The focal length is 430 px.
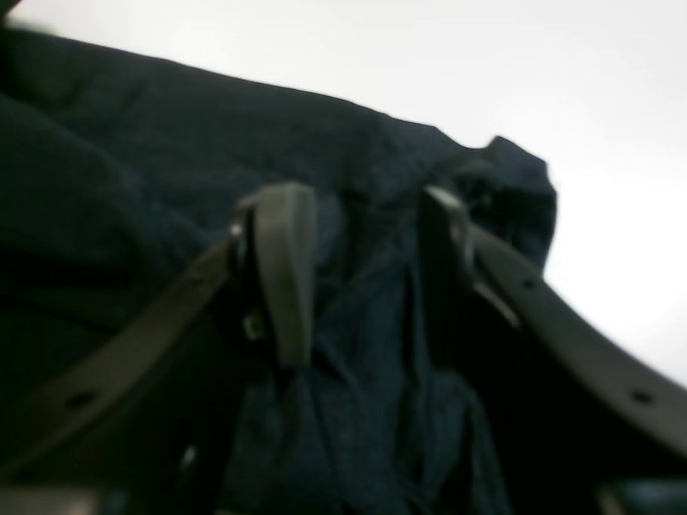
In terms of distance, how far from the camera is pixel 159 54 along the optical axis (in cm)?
20.6

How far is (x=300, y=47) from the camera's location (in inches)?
8.23

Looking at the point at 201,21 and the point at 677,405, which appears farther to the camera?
the point at 201,21

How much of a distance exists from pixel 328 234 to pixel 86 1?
0.561 feet

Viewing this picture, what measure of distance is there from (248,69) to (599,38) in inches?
7.21

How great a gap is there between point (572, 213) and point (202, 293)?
18.5cm

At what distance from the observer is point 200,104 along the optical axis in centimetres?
17.9

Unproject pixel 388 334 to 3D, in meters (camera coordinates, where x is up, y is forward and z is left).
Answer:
(-0.029, 0.161, -0.017)

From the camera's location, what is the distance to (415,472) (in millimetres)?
152

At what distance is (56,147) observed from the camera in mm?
163

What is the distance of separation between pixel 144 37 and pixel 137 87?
4.7cm

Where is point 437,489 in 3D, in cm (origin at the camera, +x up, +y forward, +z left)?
(-8.4, 15.3, -3.4)

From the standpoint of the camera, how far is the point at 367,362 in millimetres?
159

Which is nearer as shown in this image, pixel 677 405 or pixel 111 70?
pixel 677 405

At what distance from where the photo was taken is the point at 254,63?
0.679 ft

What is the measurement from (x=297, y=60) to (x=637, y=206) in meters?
0.18

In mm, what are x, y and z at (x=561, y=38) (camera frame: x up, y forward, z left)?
(115, 214, -114)

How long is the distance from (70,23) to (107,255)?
0.432 feet

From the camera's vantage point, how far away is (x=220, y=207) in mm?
168

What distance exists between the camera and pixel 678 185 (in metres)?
0.20
